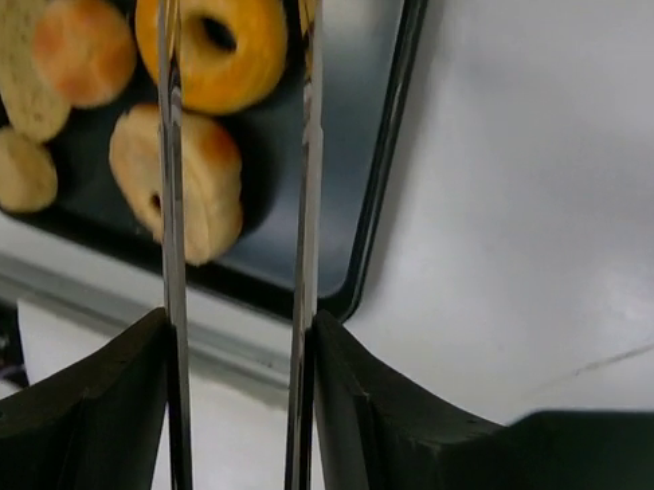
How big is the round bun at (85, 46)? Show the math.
Actual size: about 6.6 cm
Opposite edges: (60, 96), (109, 3)
Size in pixels = sqrt((109 - 60)^2 + (96 - 3)^2) = 105 px
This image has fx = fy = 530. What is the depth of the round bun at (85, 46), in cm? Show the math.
Distance = focal length * actual size / size in pixels = 530 * 6.6 / 105 = 33.3 cm
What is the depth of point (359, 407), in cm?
7.9
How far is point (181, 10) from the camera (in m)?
0.29
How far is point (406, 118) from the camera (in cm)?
29.0
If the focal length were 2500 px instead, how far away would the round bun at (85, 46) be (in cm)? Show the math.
Distance = focal length * actual size / size in pixels = 2500 * 6.6 / 105 = 157.1 cm
